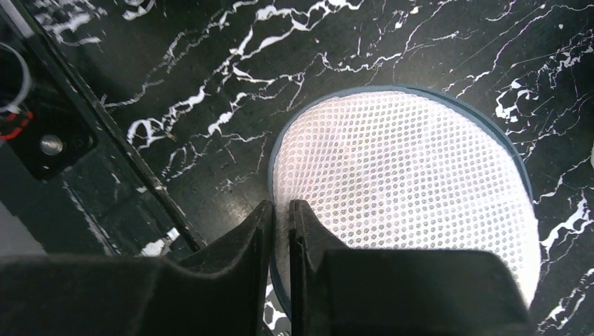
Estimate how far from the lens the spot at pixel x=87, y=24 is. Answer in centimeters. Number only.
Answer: 29.6
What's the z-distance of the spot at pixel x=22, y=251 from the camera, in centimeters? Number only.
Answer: 29.6
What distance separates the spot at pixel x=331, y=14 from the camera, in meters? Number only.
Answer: 0.297
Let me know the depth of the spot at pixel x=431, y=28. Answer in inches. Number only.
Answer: 11.7
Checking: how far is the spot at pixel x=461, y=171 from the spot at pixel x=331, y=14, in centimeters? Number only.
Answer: 20.8
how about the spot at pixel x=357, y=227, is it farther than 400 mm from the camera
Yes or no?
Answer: no
